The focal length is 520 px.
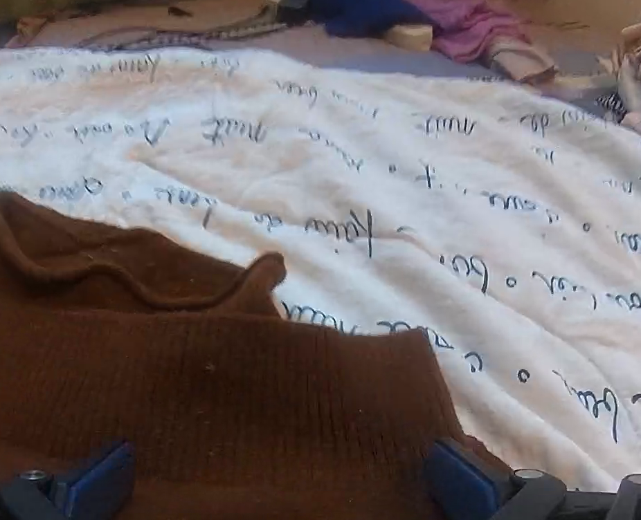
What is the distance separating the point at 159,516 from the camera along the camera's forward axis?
0.435ft

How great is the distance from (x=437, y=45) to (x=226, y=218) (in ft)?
1.99

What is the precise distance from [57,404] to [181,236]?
10.8 centimetres

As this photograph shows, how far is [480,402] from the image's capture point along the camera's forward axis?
0.615 feet

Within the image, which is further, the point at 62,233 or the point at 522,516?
the point at 62,233

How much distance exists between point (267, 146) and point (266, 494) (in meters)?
0.20

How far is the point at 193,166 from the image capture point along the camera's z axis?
0.925 ft

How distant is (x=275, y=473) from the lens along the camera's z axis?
151 millimetres

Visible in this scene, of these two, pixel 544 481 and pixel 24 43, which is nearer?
pixel 544 481

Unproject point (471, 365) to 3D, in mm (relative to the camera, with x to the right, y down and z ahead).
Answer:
(62, 42, 202)

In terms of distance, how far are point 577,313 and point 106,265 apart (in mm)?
214

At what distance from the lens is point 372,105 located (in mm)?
343

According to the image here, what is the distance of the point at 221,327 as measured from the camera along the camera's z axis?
0.18 metres

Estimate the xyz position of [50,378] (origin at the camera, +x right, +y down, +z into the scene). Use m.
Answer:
(-0.098, 0.041, 0.166)

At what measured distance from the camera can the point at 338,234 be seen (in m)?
0.26

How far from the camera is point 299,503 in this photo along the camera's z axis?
5.65 inches

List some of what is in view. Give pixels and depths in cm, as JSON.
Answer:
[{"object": "bedspread", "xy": [498, 220], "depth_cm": 27.2}]

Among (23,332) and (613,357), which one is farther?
(613,357)
